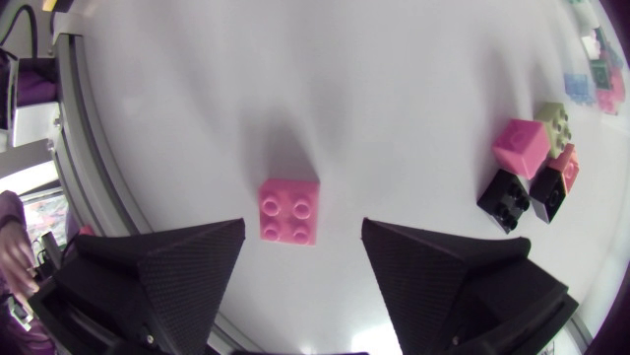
Prompt: Which one is closer up, the spot at pixel column 316, row 346 or the spot at pixel column 380, row 108?
Response: spot at pixel column 380, row 108

Prompt: In this picture, how far from the camera is the pink brick at column 288, row 210? In metres, please. Number only.
Response: 0.113

Prompt: farther from camera: the spot at pixel column 412, row 120 or the spot at pixel column 389, row 286?
Response: spot at pixel column 412, row 120

